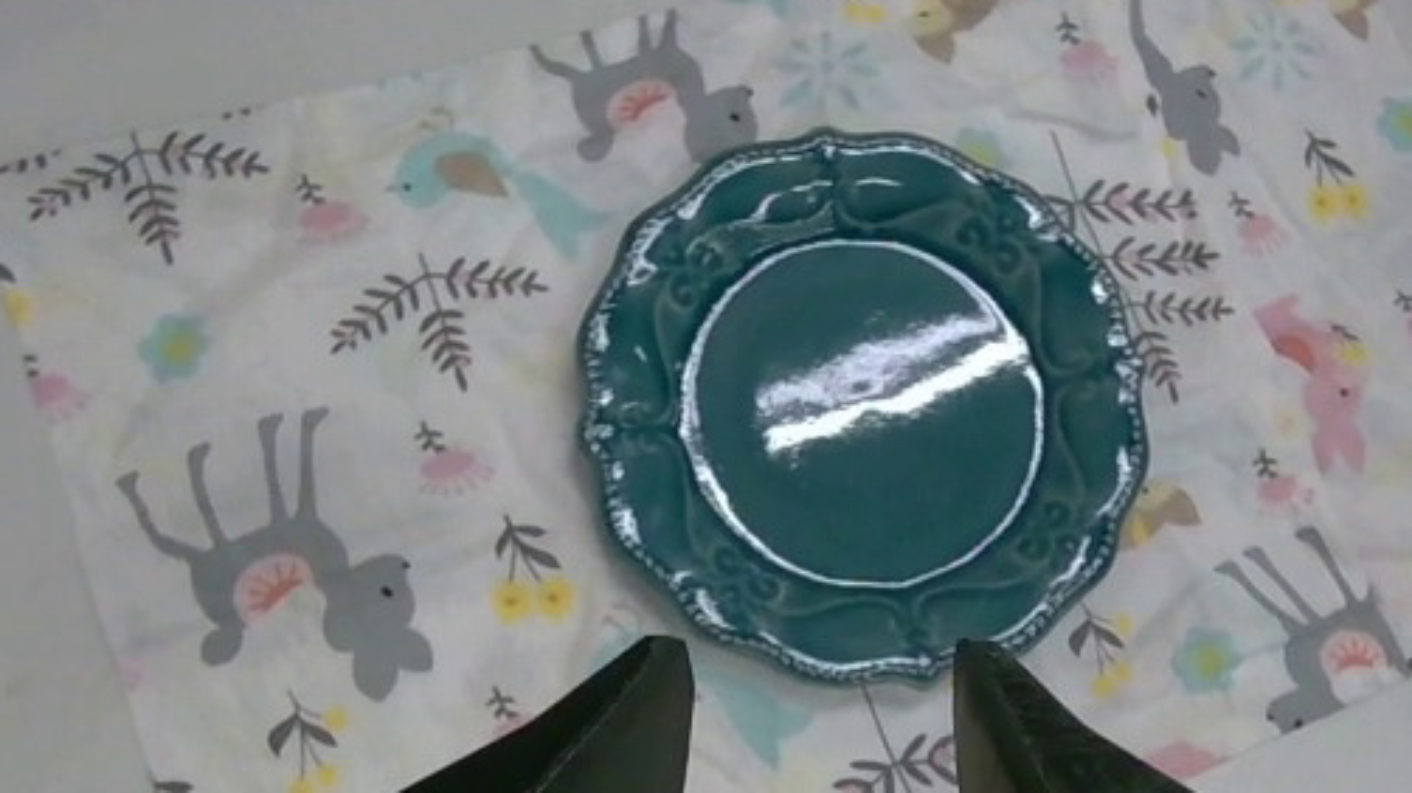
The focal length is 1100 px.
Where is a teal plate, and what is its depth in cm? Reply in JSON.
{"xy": [864, 440], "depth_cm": 40.3}
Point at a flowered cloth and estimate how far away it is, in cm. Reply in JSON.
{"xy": [296, 313], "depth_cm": 38.2}
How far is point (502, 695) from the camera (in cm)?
37.4
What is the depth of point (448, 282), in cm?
39.4
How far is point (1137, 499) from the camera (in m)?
0.42
